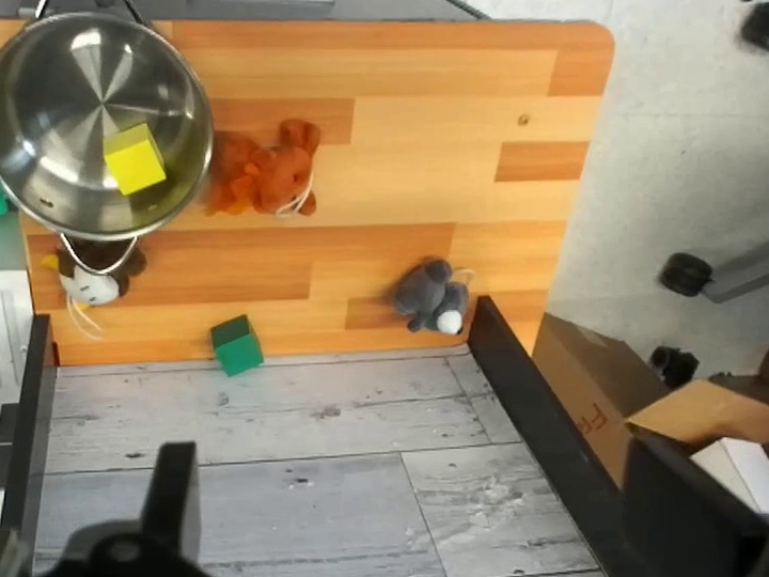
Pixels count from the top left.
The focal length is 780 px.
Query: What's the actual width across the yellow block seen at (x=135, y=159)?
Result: 1.4 inches
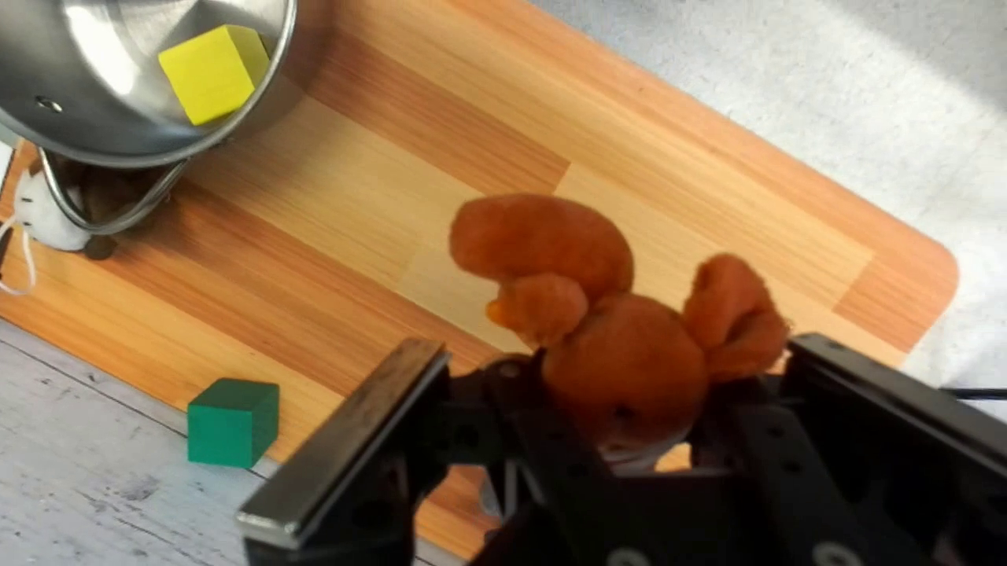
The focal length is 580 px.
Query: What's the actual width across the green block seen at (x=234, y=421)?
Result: 1.7 inches
